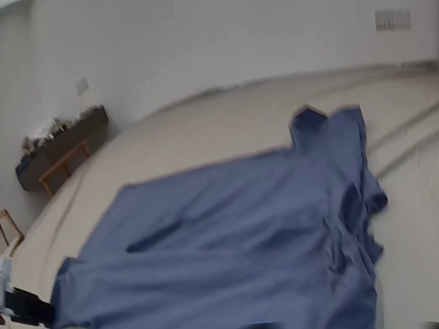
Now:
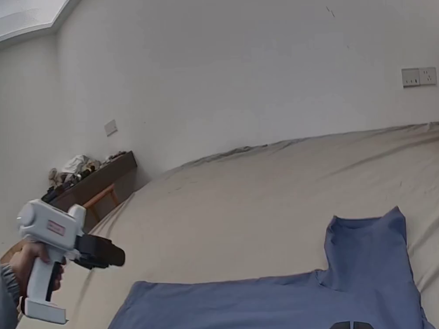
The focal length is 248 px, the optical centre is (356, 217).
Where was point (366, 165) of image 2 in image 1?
[333, 93]
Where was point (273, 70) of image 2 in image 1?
[246, 11]
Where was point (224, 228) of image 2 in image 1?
[192, 150]
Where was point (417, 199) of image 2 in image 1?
[380, 115]
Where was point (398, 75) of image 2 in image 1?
[371, 17]
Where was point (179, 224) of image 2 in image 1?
[149, 156]
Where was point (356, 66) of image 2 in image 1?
[330, 7]
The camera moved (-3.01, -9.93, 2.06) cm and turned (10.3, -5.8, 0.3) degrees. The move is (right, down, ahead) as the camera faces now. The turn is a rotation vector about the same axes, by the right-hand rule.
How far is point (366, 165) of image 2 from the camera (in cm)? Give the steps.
Match in image 1: (333, 93)
Lens distortion: too large to triangulate
Estimated depth: about 81.0 cm
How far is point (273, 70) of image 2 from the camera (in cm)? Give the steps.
Match in image 1: (246, 11)
Lens distortion: too large to triangulate
Estimated depth: about 111.0 cm
